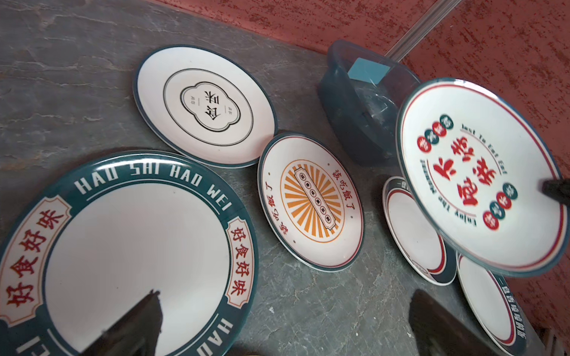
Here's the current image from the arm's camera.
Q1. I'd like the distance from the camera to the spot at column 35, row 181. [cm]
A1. 20.1cm

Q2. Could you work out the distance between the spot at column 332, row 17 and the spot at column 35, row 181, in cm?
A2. 58.4cm

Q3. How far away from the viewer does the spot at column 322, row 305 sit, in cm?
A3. 29.4cm

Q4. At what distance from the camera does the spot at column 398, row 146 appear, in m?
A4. 0.248m

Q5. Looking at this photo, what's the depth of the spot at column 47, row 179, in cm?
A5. 20.6cm

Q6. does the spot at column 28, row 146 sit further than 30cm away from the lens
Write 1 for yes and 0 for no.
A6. 0

